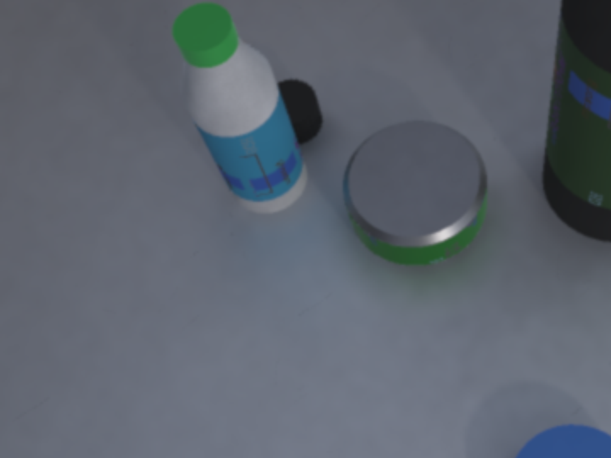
Query: Q: distance between the can at (416, 192) and point (601, 168)?
Result: Approx. 10.9 cm.
Query: Find the distance between the can at (416, 192) and the camera.
Result: Approx. 51.8 cm.
Query: I'd like to know the distance between point (437, 435) and point (284, 134).
Result: Approx. 19.0 cm.
Query: am i right that point (267, 195) is further from camera than point (601, 168)
Result: Yes.
